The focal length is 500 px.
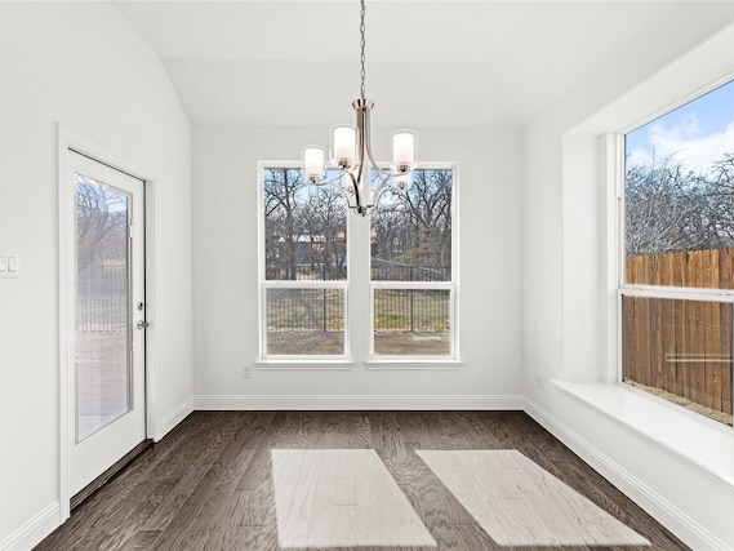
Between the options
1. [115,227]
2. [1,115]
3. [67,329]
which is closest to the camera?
[1,115]

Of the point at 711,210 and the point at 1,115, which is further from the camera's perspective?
the point at 711,210

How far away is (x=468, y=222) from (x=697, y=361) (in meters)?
2.19

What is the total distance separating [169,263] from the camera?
3994mm

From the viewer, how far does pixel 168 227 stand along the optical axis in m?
3.96

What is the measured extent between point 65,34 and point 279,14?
4.42 ft

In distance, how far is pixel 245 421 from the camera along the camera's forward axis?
4.20 metres

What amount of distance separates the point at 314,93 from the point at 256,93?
48 centimetres

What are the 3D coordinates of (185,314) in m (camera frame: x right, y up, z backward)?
(-1.57, -0.33, -4.32)

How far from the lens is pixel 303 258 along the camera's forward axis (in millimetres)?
4604

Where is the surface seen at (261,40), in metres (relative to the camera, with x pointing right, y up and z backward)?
(-0.78, 1.73, -3.69)

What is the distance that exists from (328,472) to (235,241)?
227 centimetres

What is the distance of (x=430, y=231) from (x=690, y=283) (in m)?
2.25

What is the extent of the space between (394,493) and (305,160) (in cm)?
194

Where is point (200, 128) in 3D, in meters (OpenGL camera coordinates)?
(-1.49, 1.32, -4.48)

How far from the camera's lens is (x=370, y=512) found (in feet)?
8.63

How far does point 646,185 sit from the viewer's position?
3251 millimetres

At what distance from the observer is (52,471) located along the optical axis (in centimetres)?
250

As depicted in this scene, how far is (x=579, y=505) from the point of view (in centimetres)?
269

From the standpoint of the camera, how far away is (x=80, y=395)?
2.93m

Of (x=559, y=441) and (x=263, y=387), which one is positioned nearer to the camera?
(x=559, y=441)

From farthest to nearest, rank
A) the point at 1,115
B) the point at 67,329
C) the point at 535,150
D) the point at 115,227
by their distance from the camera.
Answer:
the point at 535,150, the point at 115,227, the point at 67,329, the point at 1,115

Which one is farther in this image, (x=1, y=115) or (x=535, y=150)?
(x=535, y=150)
